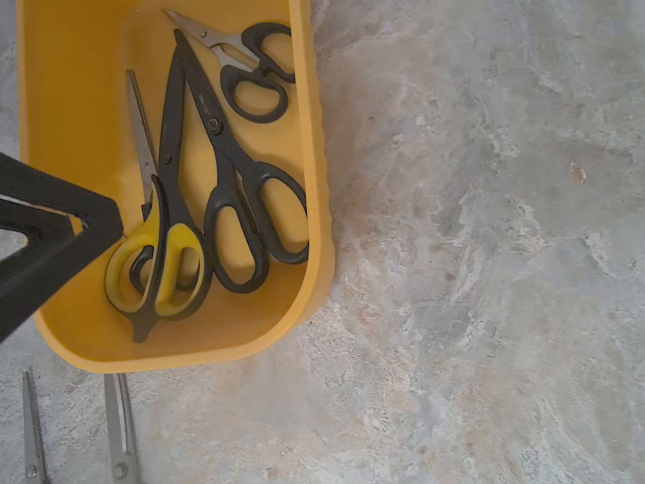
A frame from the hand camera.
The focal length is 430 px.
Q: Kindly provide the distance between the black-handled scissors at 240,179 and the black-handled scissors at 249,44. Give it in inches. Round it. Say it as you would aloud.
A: Three inches
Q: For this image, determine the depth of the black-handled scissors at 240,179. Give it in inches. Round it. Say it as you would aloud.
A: Eleven inches
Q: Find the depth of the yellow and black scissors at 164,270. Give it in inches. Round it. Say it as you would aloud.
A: Eleven inches
